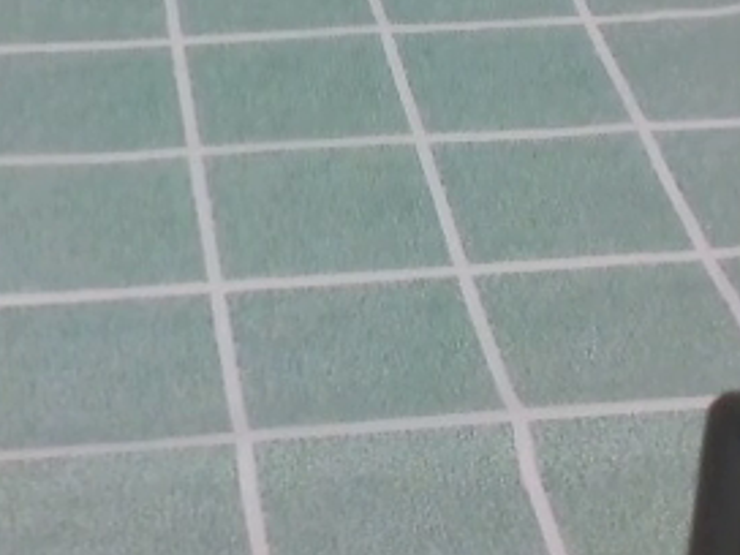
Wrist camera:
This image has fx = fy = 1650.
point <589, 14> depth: 384mm
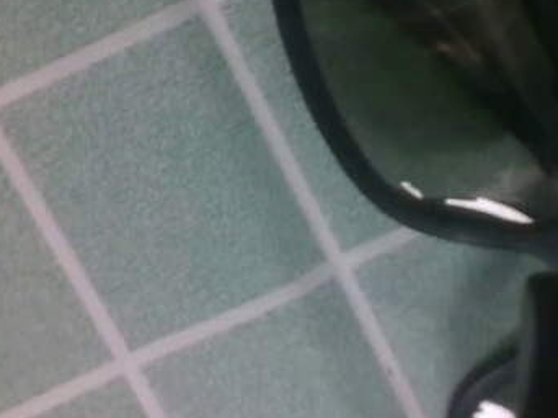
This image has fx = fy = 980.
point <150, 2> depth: 154mm
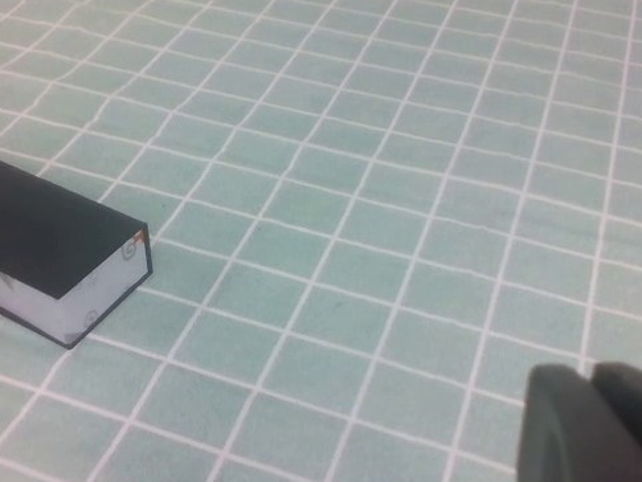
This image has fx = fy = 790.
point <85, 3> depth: 678mm
